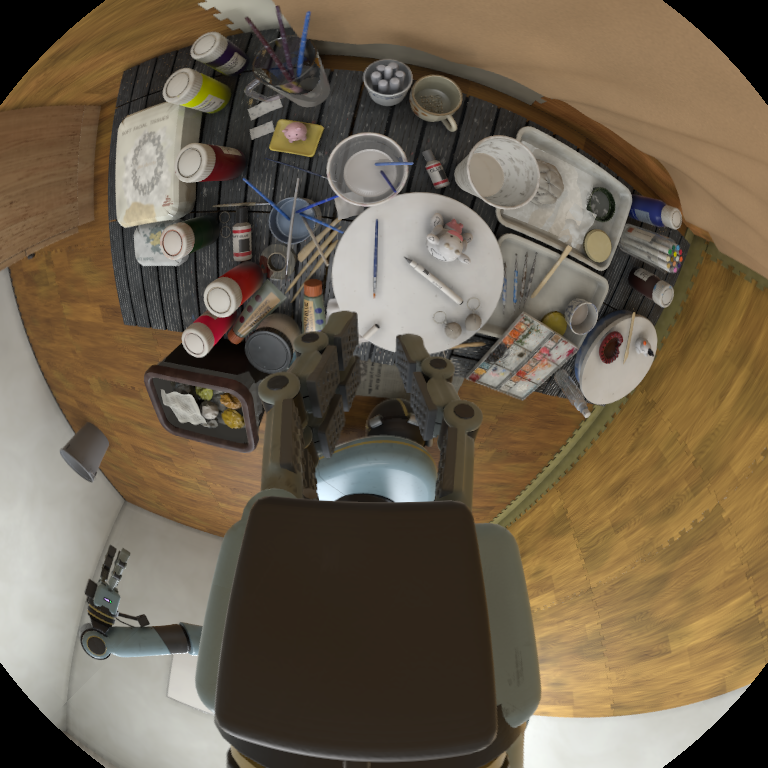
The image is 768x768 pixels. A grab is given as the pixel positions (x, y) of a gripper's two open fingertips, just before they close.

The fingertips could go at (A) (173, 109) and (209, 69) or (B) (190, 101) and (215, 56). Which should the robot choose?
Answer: A

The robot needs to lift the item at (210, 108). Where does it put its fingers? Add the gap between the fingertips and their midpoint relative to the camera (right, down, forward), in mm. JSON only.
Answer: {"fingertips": [[176, 110], [203, 67]], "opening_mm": 81, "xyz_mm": [-295, -447, 186]}

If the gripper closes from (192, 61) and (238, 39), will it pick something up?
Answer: Yes

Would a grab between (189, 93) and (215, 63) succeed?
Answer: No

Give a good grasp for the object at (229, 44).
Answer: [[199, 67], [231, 35]]

